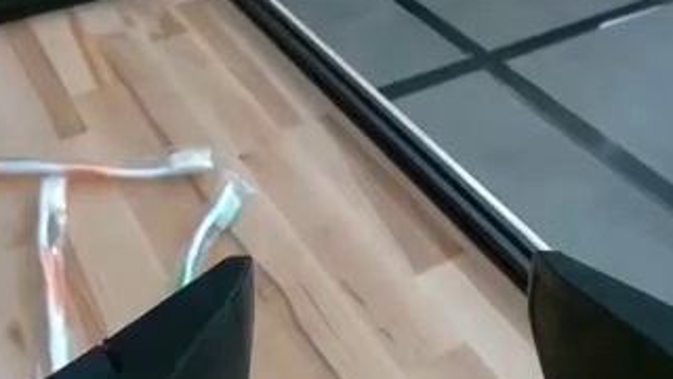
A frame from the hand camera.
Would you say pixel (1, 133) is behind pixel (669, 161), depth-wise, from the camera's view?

No.

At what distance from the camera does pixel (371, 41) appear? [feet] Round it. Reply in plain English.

I'd say 7 ft.

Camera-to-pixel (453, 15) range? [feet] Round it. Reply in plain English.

The depth is 8 ft.

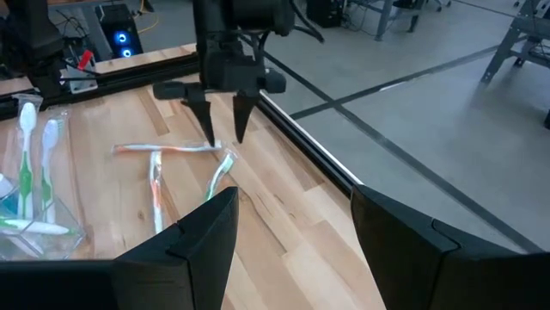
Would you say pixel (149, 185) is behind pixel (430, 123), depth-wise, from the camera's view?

No.

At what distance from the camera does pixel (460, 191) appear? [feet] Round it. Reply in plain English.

I'd say 5 ft.

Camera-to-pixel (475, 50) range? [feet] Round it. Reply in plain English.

The depth is 10 ft.

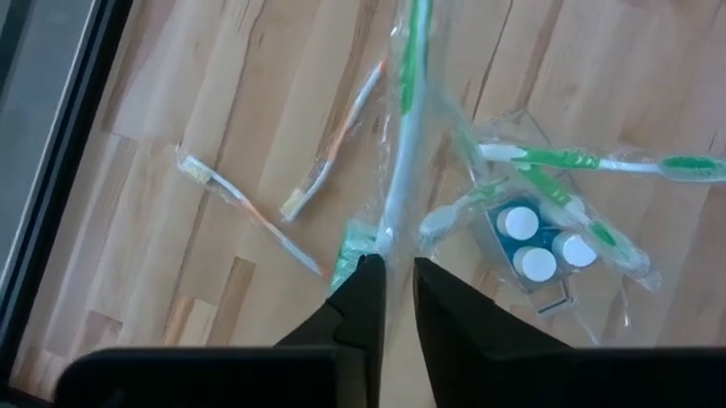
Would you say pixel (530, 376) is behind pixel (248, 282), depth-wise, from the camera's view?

No.

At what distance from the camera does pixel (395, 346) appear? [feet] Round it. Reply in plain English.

I'd say 1 ft.

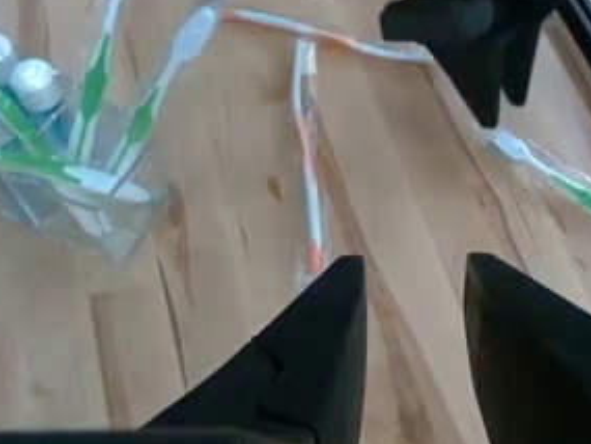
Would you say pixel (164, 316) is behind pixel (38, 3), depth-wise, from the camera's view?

No.

